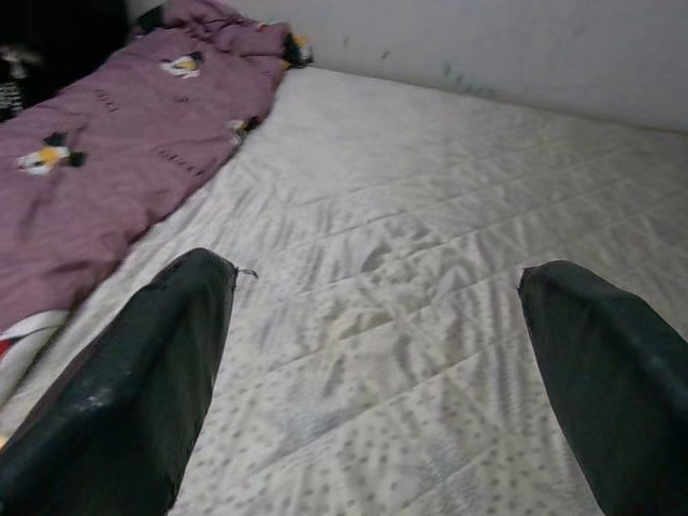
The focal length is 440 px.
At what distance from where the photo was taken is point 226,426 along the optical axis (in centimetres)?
44.9

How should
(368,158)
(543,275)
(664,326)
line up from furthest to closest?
(368,158)
(543,275)
(664,326)

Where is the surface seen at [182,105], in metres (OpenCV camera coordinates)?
(-0.346, -0.320, 0.946)

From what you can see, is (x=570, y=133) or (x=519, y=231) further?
(x=570, y=133)

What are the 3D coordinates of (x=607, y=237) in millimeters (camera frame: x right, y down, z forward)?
(483, -31, 798)

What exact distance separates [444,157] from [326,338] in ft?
1.865

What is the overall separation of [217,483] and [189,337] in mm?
399

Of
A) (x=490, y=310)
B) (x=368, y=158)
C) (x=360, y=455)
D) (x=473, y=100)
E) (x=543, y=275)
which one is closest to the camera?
(x=543, y=275)

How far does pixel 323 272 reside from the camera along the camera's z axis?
2.098 feet

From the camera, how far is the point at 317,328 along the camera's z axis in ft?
1.837

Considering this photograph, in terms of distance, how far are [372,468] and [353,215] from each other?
42.4 cm

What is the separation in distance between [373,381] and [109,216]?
1.483 feet

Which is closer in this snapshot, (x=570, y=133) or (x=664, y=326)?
(x=664, y=326)

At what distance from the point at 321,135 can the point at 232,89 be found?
0.815 feet

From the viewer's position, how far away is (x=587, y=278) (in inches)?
3.34

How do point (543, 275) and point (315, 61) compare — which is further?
point (315, 61)

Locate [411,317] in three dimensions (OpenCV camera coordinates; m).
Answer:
(0.092, 0.085, 0.591)

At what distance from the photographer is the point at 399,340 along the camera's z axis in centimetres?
56.0

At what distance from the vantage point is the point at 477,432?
474 mm

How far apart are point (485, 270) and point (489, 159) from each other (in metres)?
0.392

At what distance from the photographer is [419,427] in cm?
47.1

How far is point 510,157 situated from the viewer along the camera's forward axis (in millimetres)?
994

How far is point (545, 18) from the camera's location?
1.144m
